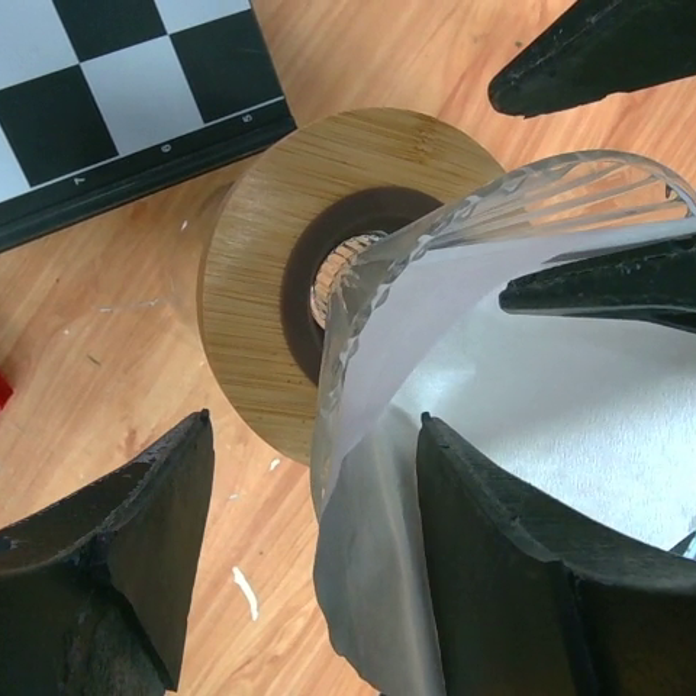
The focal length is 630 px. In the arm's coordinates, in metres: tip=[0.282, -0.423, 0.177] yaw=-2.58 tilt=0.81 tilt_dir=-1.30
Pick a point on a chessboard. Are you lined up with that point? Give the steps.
Chessboard: at (21, 112)
Spot straight below the gripper: (294, 411)
Offset right in the picture: about -0.078 m
Offset up in the picture: about 0.094 m
Picture right, in the arm's axes = (cos(yaw), sin(yaw)) = (cos(-2.58), sin(-2.58)) = (-0.846, -0.533)
Picture up, in the arm's axes = (-sin(yaw), cos(yaw)) = (0.533, -0.846)
Move = offset right * picture right + offset up * picture up = -0.078 * (-0.846, -0.533) + 0.094 * (0.533, -0.846) = (0.116, -0.038) m
Target = tip + move = (0.282, -0.423) + (0.116, -0.038) = (0.398, -0.461) m
Length of the move = sqrt(0.116^2 + (-0.038)^2) = 0.122 m
Lined up (within 0.02 m)? 0.122 >= 0.02, so no
